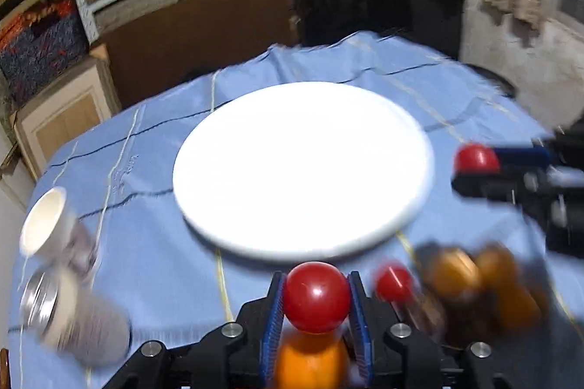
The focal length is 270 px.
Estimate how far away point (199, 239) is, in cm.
22.9
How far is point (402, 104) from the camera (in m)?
0.35
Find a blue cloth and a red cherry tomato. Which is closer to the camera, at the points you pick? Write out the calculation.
Blue cloth: pixel (140, 266), depth ≈ 21.3 cm
Red cherry tomato: pixel (317, 292), depth ≈ 10.0 cm
Depths: 10.0 < 21.3
Closer to the camera: red cherry tomato
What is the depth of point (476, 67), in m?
1.14
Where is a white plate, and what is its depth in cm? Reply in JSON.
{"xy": [296, 171], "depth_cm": 27.1}
